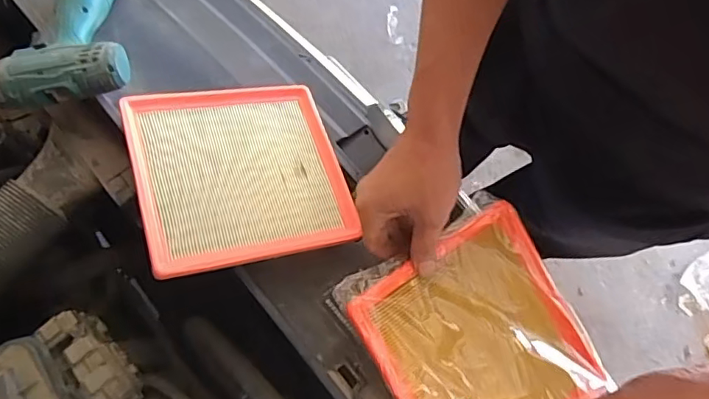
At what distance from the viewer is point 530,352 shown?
0.515 metres

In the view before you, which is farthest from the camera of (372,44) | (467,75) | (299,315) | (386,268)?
(372,44)

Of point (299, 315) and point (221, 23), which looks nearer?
point (299, 315)

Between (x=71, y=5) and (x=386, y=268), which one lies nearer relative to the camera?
(x=386, y=268)

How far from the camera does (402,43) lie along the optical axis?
4.961ft

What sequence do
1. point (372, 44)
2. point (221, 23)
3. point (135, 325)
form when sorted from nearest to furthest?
point (221, 23) < point (135, 325) < point (372, 44)

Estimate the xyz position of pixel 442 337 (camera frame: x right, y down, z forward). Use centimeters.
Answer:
(7.9, 12.4, 49.4)

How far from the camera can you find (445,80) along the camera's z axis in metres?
0.416

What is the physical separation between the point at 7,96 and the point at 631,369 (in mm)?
1346

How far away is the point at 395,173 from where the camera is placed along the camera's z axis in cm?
44.5

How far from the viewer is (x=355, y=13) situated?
1.544 m

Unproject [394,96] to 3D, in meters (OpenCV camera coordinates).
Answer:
(0.106, -0.278, 1.448)

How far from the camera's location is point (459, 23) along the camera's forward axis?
400 millimetres

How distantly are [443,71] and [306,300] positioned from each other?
26.1 cm

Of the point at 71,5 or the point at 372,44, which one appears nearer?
the point at 71,5

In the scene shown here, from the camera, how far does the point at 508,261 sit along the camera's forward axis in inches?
20.62

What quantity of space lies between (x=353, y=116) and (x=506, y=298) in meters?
0.277

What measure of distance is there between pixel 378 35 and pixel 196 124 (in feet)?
3.539

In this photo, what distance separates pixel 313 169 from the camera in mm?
566

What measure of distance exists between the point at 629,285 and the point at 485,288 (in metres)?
1.024

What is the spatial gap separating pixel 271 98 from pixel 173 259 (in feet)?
0.718

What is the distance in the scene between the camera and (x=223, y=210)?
0.510 metres

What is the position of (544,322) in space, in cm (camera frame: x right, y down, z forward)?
(18.1, 11.7, 52.9)
